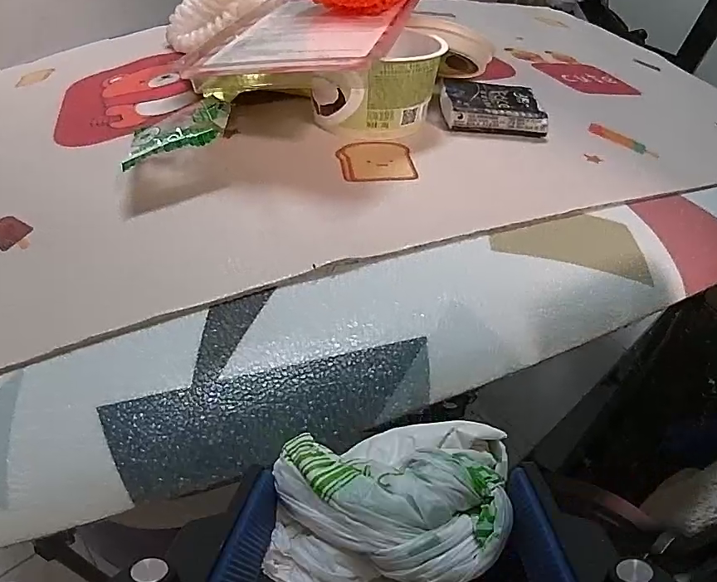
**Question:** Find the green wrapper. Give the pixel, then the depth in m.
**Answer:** column 173, row 138, 0.24 meters

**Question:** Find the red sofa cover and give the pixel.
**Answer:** not found

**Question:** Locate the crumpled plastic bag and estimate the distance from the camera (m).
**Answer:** column 392, row 523, 0.10 meters

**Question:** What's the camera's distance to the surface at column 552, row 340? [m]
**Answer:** 0.20

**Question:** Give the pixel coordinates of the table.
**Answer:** column 309, row 353

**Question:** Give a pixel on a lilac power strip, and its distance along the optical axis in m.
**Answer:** not visible

